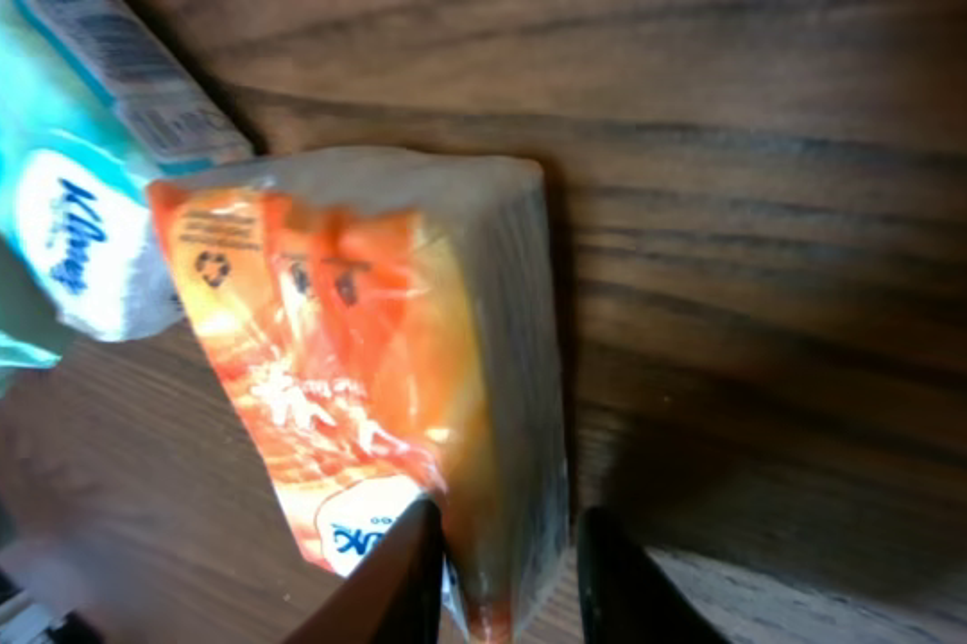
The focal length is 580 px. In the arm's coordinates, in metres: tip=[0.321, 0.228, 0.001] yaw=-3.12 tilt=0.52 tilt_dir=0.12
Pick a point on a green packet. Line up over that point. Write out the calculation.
Green packet: pixel (9, 338)
Going straight down, the gripper lands at: (514, 532)
Error right in the picture: about -0.136 m
Error up in the picture: about 0.004 m
Picture right, in the arm's axes = (cos(yaw), sin(yaw)) = (cos(-3.12), sin(-3.12)) = (-1.000, -0.022)
Picture up, in the arm's axes = (-sin(yaw), cos(yaw)) = (0.022, -1.000)
Move = error right * picture right + error up * picture up = -0.136 * (-1.000, -0.022) + 0.004 * (0.022, -1.000) = (0.136, -0.001) m
New position = tip + move = (0.321, 0.228) + (0.136, -0.001) = (0.457, 0.227) m
Distance to move = sqrt(0.136^2 + (-0.001)^2) = 0.136 m
Lined up before moving (within 0.02 m)? 0.136 >= 0.02, so no
